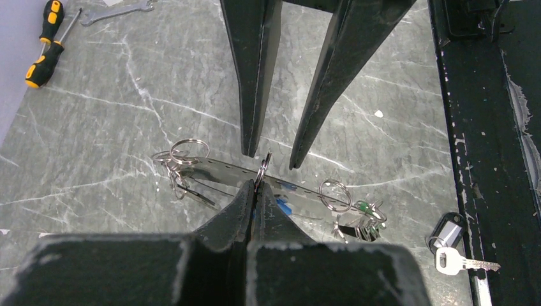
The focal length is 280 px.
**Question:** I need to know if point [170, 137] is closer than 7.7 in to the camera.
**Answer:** nope

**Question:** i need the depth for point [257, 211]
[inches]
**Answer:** 4.0 in

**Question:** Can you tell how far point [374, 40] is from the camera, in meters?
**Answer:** 0.089 m

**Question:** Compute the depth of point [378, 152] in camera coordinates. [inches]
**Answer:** 12.7 in

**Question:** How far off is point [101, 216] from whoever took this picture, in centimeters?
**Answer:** 38.4 cm

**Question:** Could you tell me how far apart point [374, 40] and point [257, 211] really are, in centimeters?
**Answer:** 7.1 cm

